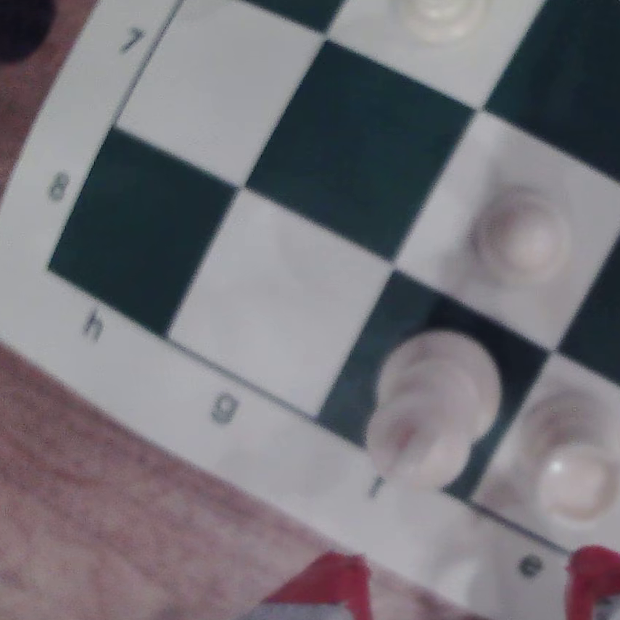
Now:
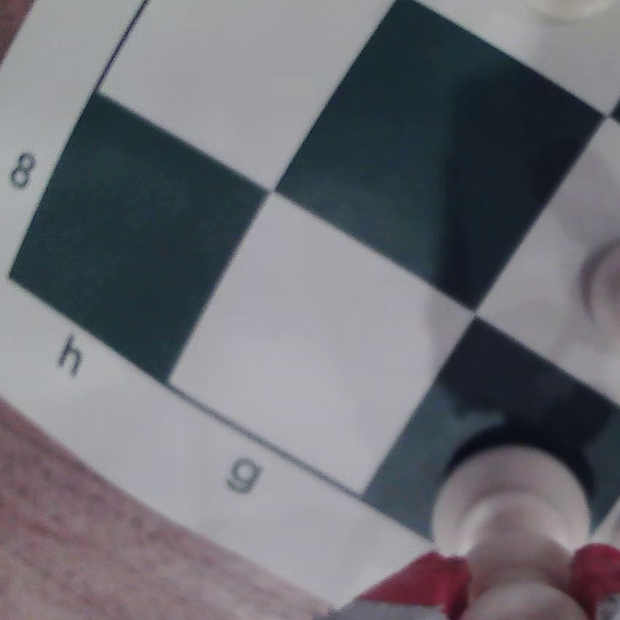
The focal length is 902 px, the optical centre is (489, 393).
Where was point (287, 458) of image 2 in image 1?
[258, 392]
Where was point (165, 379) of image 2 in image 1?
[166, 336]
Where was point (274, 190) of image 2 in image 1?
[244, 186]
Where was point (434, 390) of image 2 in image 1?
[366, 330]
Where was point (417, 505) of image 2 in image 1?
[358, 422]
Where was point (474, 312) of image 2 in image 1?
[393, 265]
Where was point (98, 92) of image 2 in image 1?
[115, 126]
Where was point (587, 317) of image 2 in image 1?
[479, 260]
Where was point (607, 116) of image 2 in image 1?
[479, 110]
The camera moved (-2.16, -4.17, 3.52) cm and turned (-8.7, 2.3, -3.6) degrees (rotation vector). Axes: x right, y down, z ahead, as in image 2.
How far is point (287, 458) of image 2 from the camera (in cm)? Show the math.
Match in image 1: (258, 392)
Lens distortion: too large to triangulate
Depth ~ 14.4 cm
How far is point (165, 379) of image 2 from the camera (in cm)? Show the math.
Match in image 1: (166, 336)
Lens distortion: too large to triangulate
Depth ~ 14.0 cm
